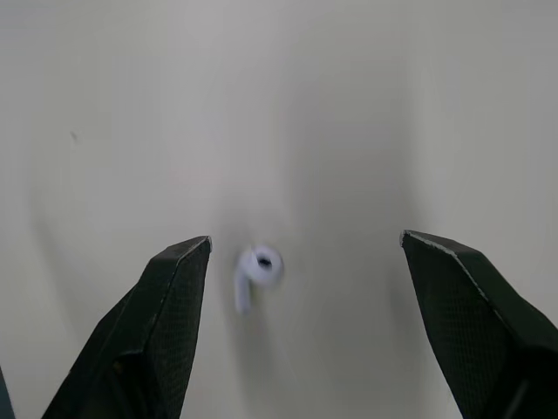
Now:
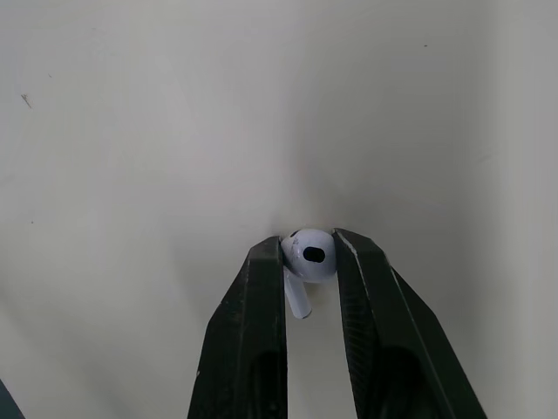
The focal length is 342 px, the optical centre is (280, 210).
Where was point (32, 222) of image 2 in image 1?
[61, 221]
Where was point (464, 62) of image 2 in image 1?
[375, 142]
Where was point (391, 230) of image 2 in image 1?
[326, 249]
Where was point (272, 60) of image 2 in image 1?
[254, 128]
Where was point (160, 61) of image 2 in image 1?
[180, 120]
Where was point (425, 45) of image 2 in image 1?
[351, 130]
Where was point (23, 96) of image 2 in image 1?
[78, 131]
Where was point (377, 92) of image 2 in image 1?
[320, 155]
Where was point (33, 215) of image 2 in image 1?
[63, 216]
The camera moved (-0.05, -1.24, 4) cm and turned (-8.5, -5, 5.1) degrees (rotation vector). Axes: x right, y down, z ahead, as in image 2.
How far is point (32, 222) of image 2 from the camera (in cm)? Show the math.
Match in image 1: (61, 221)
Lens distortion: small
Without the rotation = (61, 221) rotated by (8.5, 5, -5.1) degrees = (100, 188)
Shift in x = 100 - 32 = 68 px
Pixels from centre = 100 - 280 = -180 px
Depth = (focal length * move right - pixels from centre * move ahead) / shift = (342 * (-0.05) - (-180) * 4) / 68 = (-17.1 - (-720)) / 68 = 702.9 / 68 = 10.3 cm
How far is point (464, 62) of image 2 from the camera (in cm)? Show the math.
Match in image 1: (375, 142)
Lens distortion: small
Without the rotation = (375, 142) rotated by (8.5, 5, -5.1) degrees = (404, 74)
Shift in x = 404 - 464 = -60 px
Pixels from centre = 404 - 280 = 124 px
Depth = (focal length * move right - pixels from centre * move ahead) / shift = (342 * (-0.05) - 124 * 4) / (-60) = (-17.1 - 496) / (-60) = -513.1 / (-60) = 8.6 cm
